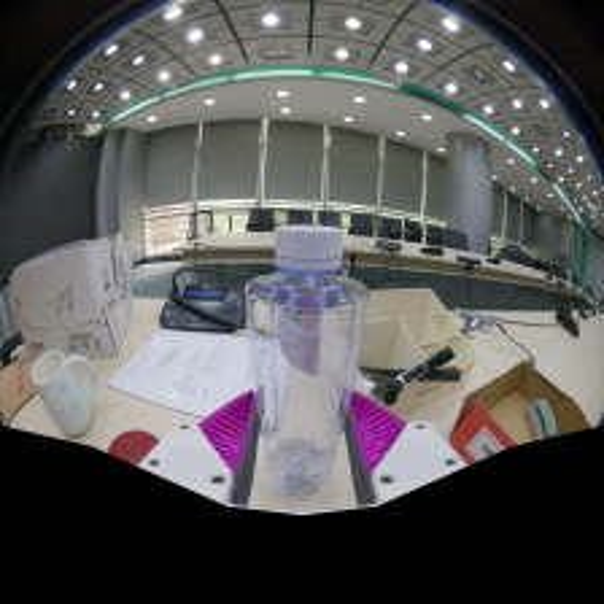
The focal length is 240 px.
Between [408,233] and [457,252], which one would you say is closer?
[457,252]

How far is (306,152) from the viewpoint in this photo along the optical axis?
4282mm

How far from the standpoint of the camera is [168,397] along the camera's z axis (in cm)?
27.6

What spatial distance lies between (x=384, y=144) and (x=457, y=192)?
2.27 m

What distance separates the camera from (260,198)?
4.48 metres

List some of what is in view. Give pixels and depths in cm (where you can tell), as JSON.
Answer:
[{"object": "desk", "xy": [144, 327], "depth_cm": 44.8}, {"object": "clear plastic bottle", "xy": [303, 365]}]

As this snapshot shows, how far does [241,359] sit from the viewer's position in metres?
0.38

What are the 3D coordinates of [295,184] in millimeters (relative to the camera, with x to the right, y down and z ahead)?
(-173, -2424, 4508)

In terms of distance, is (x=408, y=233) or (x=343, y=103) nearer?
(x=343, y=103)

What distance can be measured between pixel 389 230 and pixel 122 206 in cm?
541.3

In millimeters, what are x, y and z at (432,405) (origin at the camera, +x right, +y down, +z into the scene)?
(193, 157, 286)

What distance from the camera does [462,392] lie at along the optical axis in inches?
11.95

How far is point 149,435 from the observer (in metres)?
0.21

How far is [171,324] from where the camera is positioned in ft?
1.49

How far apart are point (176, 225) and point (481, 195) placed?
6.07m

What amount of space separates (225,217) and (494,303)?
487.7 centimetres

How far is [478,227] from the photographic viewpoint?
319.7 cm
